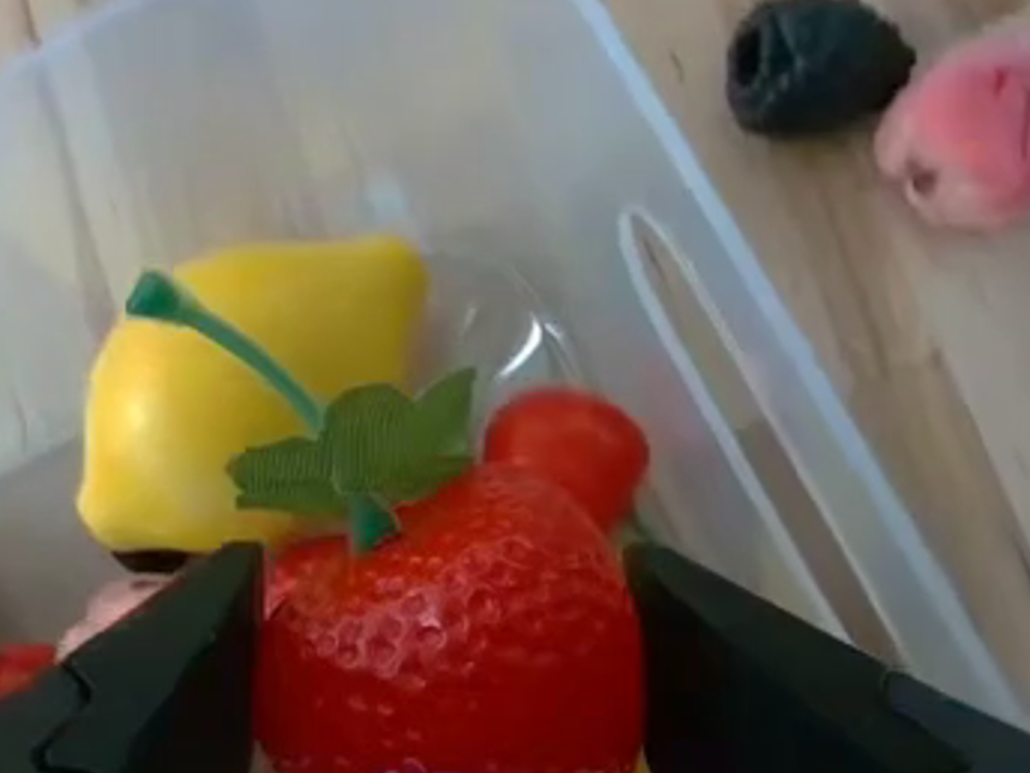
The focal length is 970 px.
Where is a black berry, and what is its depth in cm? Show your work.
Position in the image: (818, 58)
Endpoints: (726, 65), (914, 65)
Span in pixels = 914 - 726 = 188 px
Physical span ≈ 2.7 cm
Distance = focal length * physical span / span in pixels = 970 * 2.7 / 188 = 13.9 cm
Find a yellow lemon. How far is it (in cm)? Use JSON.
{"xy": [232, 387], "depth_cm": 12.7}
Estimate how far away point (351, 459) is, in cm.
9.7
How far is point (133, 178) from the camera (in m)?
0.175
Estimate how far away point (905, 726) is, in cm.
6.5
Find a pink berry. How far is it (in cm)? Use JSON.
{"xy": [989, 118], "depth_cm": 14.0}
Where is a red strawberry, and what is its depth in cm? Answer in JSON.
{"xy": [456, 690], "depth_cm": 8.2}
